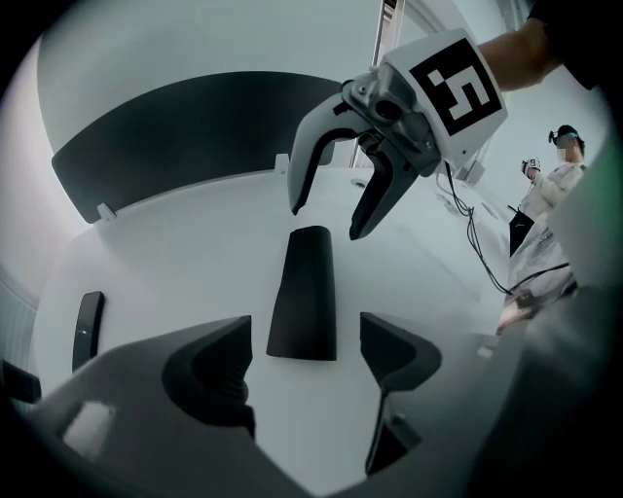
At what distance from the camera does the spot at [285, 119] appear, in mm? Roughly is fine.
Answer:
Maybe 298 millimetres.
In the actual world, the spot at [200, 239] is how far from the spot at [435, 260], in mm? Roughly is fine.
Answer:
Somewhere around 425 millimetres.
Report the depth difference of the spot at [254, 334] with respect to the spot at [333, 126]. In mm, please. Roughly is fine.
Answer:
The gap is 42 millimetres.
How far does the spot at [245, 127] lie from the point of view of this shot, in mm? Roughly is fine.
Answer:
Roughly 280 millimetres from the viewpoint.
